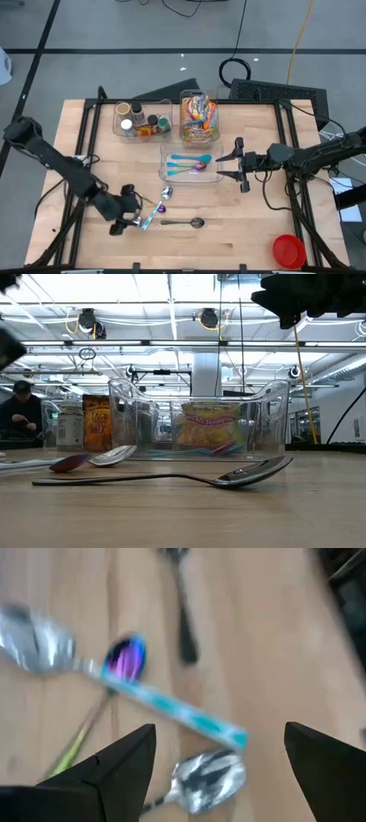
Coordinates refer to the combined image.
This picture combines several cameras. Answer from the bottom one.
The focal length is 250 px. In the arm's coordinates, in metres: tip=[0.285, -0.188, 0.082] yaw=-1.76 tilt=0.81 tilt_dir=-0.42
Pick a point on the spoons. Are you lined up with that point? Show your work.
Spoons: at (30, 644)
Spot straight below the gripper: (182, 759)
Error right in the picture ~ -0.125 m
Error up in the picture ~ 0.082 m
Picture right, in the arm's axes = (cos(yaw), sin(yaw)) = (cos(-1.76), sin(-1.76)) = (-0.188, -0.982)
Picture up, in the arm's axes = (-sin(yaw), cos(yaw)) = (0.982, -0.188)
Move = error right * picture right + error up * picture up = -0.125 * (-0.188, -0.982) + 0.082 * (0.982, -0.188) = (0.104, 0.107) m
New position = tip + move = (0.285, -0.188) + (0.104, 0.107) = (0.389, -0.081) m
Distance to move = sqrt(0.104**2 + 0.107**2) = 0.149 m
Lined up (within 0.02 m)? 0.149 >= 0.02, so no
